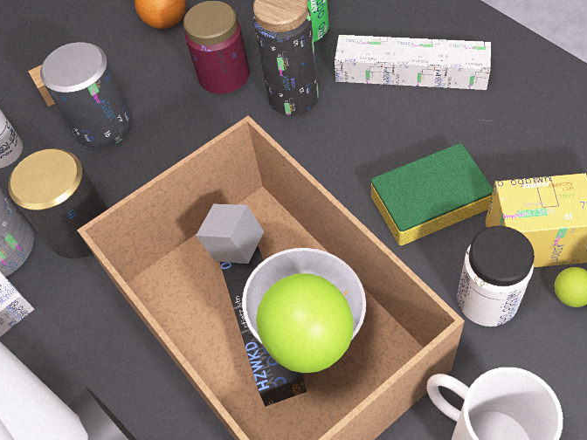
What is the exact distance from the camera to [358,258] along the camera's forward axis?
0.702 m

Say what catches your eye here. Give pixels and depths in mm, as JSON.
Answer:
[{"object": "mug", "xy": [500, 406], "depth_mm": 649}, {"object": "jar", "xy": [495, 275], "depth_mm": 629}, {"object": "block", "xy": [230, 233], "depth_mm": 683}, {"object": "sponge", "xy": [431, 194], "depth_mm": 759}]

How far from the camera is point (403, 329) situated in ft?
2.355

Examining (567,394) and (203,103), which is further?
(203,103)

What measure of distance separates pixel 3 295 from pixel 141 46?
0.389 m

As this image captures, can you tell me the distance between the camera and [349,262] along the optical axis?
0.732 metres

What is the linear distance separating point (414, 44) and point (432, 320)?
0.383 metres

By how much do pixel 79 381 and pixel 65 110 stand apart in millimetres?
302

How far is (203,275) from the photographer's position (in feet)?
2.535

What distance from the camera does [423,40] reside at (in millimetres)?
873

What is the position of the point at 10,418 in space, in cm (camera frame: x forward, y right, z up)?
(39.6, -15.3, -10.7)

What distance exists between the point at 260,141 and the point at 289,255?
12.4 centimetres

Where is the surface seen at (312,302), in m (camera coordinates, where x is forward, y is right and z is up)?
(0.567, 0.015, -0.065)

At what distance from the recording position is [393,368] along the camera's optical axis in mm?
698

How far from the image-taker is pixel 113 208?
27.01 inches

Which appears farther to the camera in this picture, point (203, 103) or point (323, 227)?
point (203, 103)

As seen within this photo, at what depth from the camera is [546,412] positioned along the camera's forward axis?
582 mm
